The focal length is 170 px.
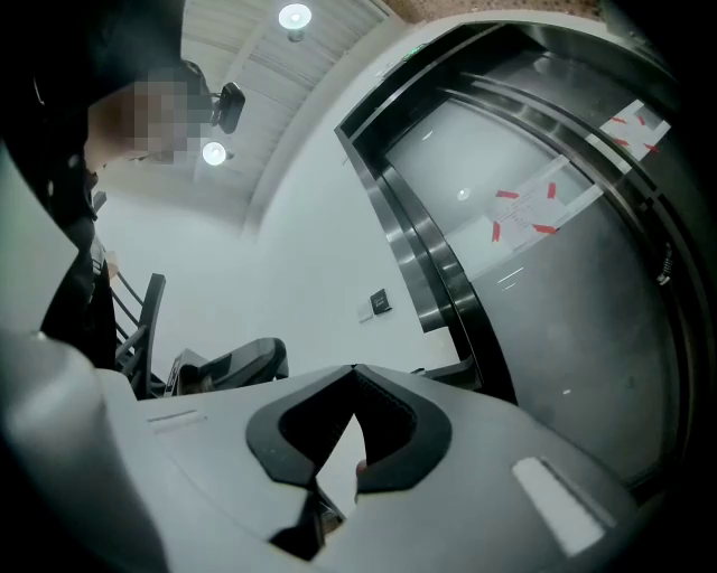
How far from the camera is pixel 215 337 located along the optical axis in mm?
2565

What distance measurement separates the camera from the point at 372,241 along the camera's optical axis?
843 millimetres

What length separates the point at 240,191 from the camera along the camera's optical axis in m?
4.02

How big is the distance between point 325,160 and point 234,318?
10.730ft

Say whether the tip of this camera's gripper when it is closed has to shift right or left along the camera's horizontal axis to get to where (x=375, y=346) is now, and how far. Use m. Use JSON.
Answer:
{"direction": "right", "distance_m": 0.080}

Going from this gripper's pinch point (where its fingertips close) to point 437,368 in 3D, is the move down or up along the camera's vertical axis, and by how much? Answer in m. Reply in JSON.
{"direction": "down", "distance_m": 0.163}

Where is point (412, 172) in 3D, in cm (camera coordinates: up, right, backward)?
(72.5, 34.8, -95.0)

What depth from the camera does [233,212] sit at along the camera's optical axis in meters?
3.90

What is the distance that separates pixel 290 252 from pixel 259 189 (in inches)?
152.91

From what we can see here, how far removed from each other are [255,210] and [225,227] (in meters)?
1.08

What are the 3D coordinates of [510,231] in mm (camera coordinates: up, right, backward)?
(219, 615, -534)

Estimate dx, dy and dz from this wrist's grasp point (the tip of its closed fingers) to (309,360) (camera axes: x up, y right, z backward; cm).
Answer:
(-46.0, -32.4, -95.2)

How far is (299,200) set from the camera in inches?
75.11

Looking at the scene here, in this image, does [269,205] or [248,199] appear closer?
[269,205]

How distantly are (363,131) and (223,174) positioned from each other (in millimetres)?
4795

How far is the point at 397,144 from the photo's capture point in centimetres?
110.4

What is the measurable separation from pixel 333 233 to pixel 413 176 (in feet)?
2.15

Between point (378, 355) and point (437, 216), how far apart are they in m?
0.74

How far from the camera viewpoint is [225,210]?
374.6 centimetres

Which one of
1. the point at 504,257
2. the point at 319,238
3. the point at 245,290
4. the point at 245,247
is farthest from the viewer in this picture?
the point at 245,247

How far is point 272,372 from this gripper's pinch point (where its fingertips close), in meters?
0.08

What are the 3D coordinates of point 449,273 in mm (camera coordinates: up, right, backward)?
(50, 403, -697)

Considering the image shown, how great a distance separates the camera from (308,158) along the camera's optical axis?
2180 mm

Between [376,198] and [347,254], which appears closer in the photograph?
[376,198]

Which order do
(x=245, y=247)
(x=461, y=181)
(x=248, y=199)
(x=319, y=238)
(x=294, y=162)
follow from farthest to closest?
(x=248, y=199) → (x=245, y=247) → (x=294, y=162) → (x=319, y=238) → (x=461, y=181)

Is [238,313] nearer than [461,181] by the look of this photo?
No

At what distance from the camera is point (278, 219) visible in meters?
2.46
